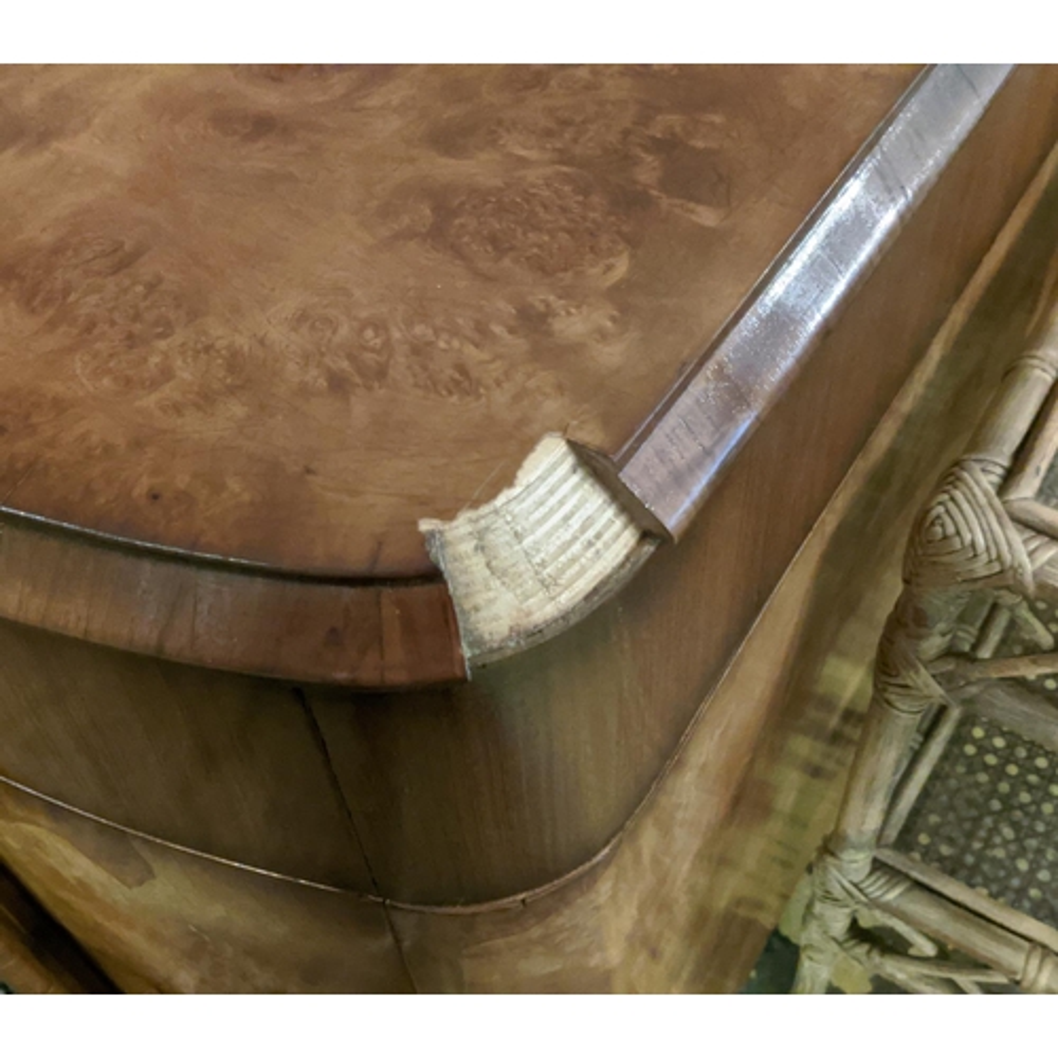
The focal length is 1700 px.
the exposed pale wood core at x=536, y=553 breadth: 36 mm.
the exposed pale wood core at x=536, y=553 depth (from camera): 416 mm.
